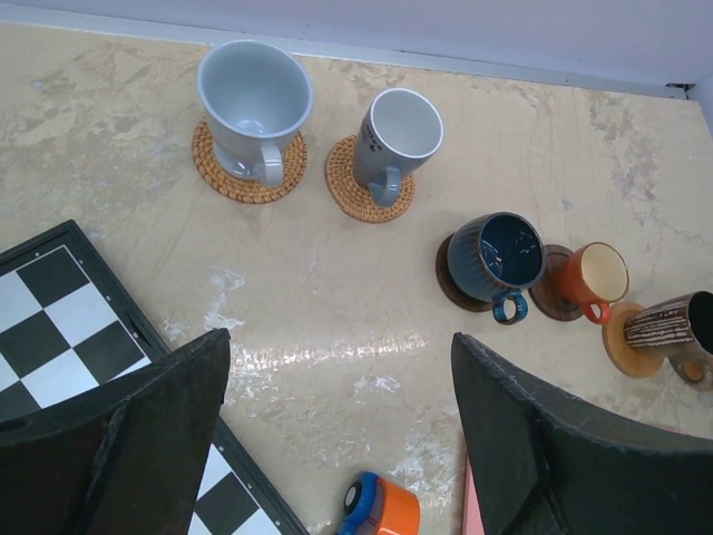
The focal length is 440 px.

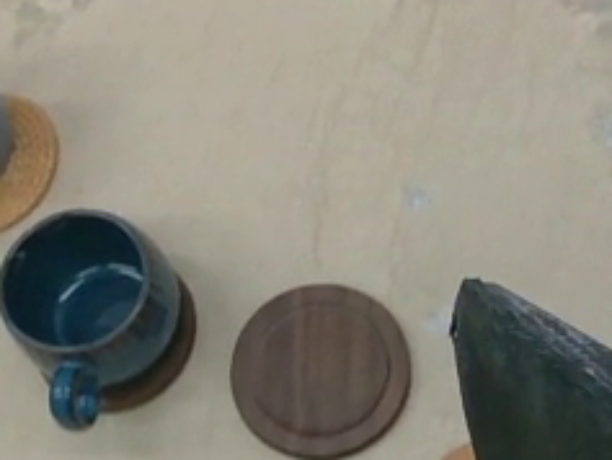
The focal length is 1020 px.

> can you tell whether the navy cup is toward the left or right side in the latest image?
left
